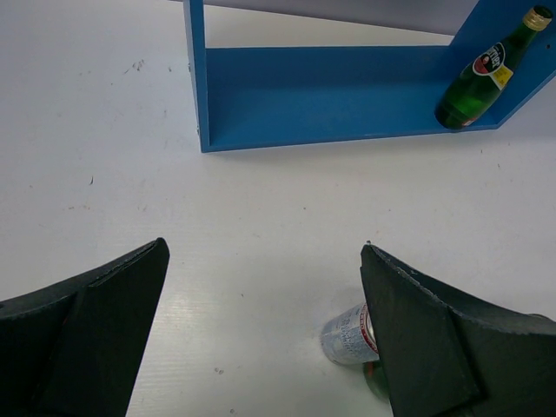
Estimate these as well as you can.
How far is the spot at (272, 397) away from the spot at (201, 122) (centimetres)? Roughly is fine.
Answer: About 33 cm apart.
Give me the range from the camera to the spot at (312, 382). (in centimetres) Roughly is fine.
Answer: The spot at (312, 382) sits about 37 cm away.
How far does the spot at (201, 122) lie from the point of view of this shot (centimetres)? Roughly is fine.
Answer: That's 42 cm.
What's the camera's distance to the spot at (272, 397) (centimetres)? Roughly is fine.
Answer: The depth is 36 cm.
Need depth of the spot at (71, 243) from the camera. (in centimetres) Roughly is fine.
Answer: Roughly 39 cm.
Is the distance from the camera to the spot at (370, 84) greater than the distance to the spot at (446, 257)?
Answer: yes
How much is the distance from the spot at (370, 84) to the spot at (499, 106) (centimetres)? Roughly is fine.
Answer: ~22 cm
